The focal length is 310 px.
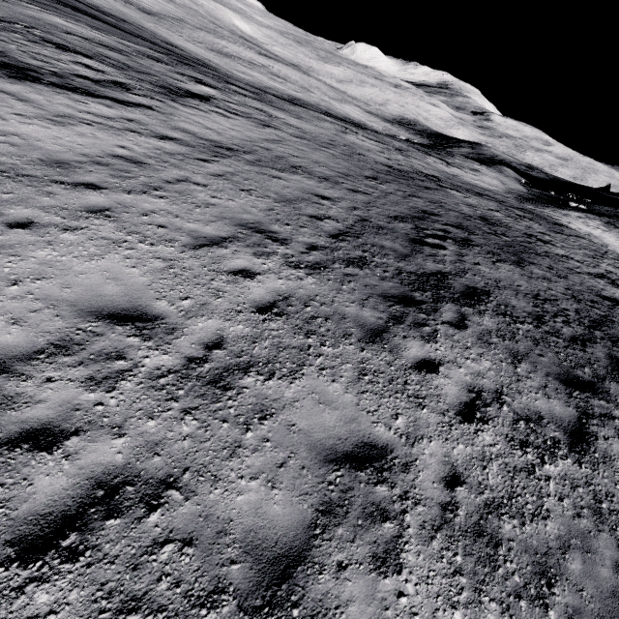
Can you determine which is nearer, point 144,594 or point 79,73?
point 144,594

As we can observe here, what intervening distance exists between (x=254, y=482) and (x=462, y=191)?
73.9 ft

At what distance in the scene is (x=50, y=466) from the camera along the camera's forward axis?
3287mm

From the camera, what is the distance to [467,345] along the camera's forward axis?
675cm

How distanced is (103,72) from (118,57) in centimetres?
339

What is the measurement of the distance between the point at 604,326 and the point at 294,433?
11.5m

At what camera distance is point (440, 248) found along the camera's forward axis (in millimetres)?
10773

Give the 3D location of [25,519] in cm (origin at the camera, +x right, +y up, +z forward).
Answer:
(-269, -200, 294)

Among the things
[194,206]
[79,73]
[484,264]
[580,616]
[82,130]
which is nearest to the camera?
[580,616]

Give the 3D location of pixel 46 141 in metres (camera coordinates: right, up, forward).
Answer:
(-6.55, 4.19, 7.72)

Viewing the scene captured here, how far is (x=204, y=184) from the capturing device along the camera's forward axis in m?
8.87

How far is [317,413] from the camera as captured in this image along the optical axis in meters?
4.68

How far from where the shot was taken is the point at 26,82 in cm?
975

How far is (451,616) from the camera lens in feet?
11.1

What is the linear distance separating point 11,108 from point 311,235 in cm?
863

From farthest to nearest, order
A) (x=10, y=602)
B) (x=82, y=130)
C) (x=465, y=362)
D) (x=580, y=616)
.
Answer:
(x=82, y=130) > (x=465, y=362) > (x=580, y=616) > (x=10, y=602)

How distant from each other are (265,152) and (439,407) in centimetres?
1189

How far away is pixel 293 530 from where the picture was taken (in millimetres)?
3512

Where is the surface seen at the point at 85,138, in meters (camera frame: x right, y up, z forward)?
(-6.10, 4.65, 8.44)

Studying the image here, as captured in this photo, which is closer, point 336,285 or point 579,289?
point 336,285

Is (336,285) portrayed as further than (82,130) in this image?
No

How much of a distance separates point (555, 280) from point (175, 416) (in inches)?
556

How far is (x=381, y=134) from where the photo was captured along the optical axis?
31031 millimetres
